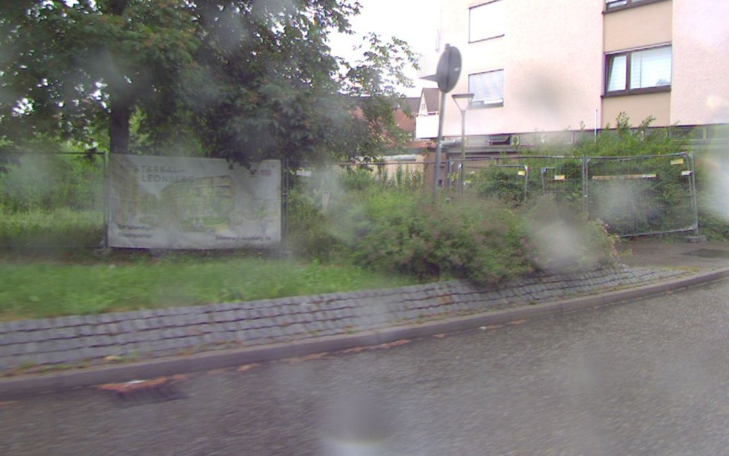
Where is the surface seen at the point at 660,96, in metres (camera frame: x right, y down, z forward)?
(9.08, -3.92, 21.07)

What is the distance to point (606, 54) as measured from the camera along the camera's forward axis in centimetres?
2293

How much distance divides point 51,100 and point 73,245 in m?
3.52

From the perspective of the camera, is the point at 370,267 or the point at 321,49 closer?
the point at 370,267

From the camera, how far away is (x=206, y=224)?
12.8 m

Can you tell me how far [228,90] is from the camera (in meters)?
11.6

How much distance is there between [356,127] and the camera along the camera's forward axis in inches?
633

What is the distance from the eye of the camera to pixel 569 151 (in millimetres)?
17813

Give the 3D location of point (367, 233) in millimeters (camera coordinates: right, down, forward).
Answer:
(25, 66, 8212)

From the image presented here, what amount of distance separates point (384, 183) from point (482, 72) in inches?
240

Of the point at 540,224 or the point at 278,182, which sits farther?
the point at 278,182

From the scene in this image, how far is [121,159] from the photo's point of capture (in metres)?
12.4

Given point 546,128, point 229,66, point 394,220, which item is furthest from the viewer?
point 546,128

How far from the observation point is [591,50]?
75.1 feet

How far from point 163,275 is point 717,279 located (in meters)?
8.98

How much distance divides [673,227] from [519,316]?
36.8ft

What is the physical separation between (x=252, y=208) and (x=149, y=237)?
6.87ft

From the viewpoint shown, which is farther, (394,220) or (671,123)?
(671,123)

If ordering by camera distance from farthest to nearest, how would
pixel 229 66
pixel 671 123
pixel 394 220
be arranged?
pixel 671 123 → pixel 229 66 → pixel 394 220

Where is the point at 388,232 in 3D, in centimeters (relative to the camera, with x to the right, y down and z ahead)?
(28, 5, 812)

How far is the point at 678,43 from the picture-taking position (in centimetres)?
2037

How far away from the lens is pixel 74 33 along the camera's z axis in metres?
10.6

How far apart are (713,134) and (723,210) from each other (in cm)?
303
